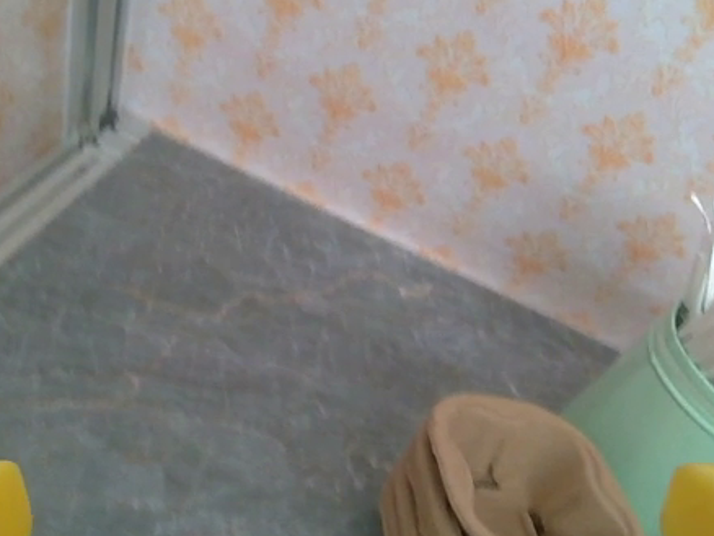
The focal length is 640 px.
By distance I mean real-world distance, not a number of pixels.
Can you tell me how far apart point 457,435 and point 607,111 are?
0.29 m

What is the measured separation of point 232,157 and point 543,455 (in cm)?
39.2

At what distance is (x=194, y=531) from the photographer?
0.35 m

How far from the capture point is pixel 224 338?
44.6 centimetres

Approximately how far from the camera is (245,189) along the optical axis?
0.56 metres

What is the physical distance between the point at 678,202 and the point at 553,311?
5.60 inches

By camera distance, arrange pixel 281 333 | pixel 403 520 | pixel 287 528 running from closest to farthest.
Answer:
pixel 403 520 → pixel 287 528 → pixel 281 333

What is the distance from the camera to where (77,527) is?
332mm

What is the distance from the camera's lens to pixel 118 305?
0.43 meters

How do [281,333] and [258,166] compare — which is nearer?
[281,333]

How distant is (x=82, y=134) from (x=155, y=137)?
0.225ft

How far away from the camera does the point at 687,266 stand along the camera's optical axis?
0.55 meters

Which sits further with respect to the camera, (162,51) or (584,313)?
(584,313)

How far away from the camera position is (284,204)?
0.57 metres

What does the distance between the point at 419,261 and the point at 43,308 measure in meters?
0.31

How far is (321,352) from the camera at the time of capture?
468 millimetres

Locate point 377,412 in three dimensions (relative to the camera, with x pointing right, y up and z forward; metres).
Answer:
(0.014, -0.101, 0.448)

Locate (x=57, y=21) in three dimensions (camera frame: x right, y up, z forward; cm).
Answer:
(-24.3, 19.9, 50.4)

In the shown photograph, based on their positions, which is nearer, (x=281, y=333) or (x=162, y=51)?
(x=281, y=333)

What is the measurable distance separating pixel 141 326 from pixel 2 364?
87 millimetres

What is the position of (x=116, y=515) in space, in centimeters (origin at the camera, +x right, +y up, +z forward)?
(-13.0, -13.4, 34.2)

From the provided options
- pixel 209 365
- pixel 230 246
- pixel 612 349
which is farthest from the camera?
pixel 612 349

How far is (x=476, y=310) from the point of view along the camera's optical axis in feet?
1.83
